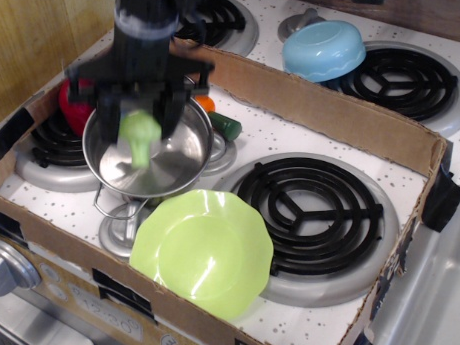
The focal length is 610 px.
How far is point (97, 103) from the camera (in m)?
0.415
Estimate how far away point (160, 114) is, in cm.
45.4
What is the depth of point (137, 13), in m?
0.368
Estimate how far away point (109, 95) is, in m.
0.416
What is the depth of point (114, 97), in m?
0.420
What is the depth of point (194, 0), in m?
0.373
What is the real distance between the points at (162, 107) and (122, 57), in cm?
6.1
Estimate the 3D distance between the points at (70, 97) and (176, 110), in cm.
7.5
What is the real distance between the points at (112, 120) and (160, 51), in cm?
6.7
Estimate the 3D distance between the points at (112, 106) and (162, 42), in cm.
6.1
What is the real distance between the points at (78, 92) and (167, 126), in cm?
7.0
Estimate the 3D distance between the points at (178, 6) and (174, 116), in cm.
10.1
